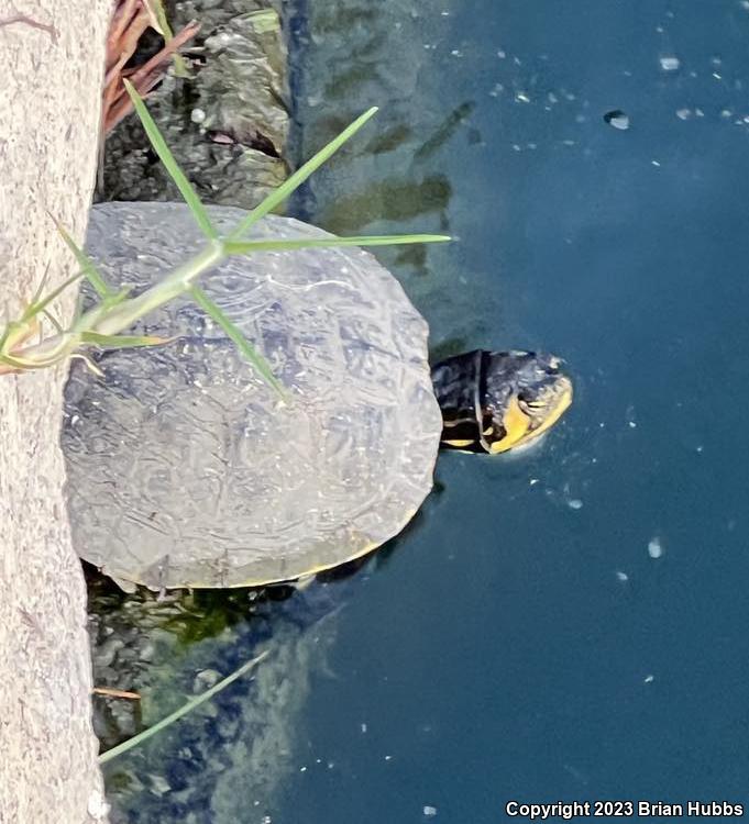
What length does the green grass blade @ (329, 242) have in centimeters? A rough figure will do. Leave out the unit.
9
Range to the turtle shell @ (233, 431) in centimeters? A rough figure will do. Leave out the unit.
78
